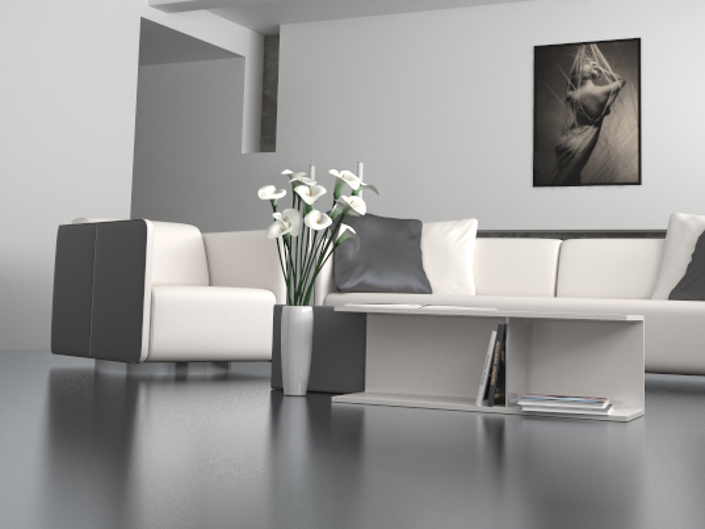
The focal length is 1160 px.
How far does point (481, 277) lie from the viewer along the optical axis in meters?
6.22

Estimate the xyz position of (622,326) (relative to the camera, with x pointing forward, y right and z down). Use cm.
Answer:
(381, 88, 20)

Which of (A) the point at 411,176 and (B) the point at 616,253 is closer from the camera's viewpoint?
(B) the point at 616,253

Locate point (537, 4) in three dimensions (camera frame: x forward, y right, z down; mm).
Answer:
(8081, 1312, -1840)

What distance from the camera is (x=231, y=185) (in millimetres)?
9132

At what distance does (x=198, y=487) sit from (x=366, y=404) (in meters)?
1.80

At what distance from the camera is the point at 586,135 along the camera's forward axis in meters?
7.89

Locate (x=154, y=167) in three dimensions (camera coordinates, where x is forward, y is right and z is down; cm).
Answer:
(947, -164, -80)

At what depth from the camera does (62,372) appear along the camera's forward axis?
4973 mm

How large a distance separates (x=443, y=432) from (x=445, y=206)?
5351 millimetres

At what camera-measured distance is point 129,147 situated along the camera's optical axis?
7.80 meters

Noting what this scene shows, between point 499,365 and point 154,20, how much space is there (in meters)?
5.13

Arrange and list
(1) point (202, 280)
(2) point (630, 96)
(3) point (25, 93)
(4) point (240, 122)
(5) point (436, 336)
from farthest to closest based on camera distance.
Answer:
(4) point (240, 122) → (2) point (630, 96) → (3) point (25, 93) → (1) point (202, 280) → (5) point (436, 336)

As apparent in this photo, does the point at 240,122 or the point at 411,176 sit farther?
the point at 240,122

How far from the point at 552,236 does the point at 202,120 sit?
2.98 meters

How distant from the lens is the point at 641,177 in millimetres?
7720

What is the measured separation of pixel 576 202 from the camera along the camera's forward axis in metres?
7.91

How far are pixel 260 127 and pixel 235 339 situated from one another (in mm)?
4434

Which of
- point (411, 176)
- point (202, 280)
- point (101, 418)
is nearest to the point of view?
point (101, 418)

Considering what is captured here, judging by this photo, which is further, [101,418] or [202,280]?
[202,280]

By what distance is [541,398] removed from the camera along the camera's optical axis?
367 cm

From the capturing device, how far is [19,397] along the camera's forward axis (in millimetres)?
3710

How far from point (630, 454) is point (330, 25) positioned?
21.5 feet
